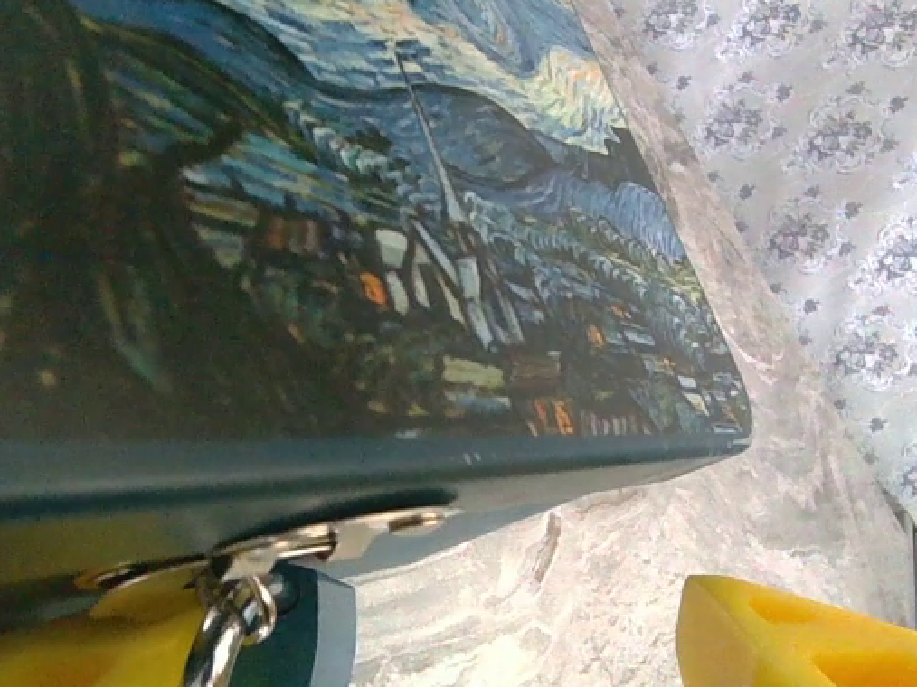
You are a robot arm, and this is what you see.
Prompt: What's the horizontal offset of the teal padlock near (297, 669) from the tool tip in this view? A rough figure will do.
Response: 0.02 m left

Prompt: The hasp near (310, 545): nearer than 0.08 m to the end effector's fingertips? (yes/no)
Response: Yes

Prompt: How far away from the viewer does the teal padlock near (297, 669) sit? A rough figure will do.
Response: About 0.09 m

